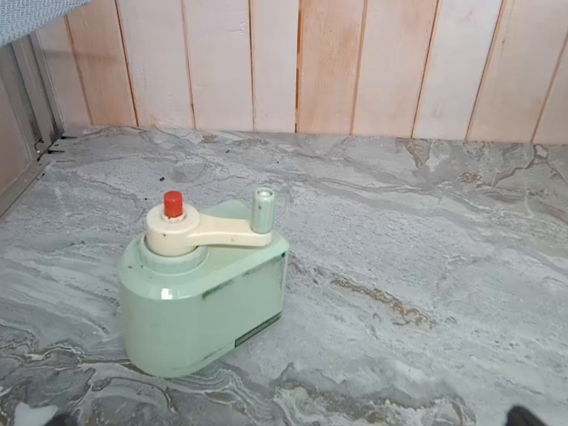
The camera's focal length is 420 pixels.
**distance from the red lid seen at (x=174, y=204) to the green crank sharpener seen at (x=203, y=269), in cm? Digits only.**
3.3

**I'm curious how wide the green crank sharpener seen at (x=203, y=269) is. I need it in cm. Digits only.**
8.7

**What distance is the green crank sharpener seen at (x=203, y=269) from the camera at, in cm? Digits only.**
20.4

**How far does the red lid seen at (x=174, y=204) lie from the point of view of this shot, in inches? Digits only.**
7.7

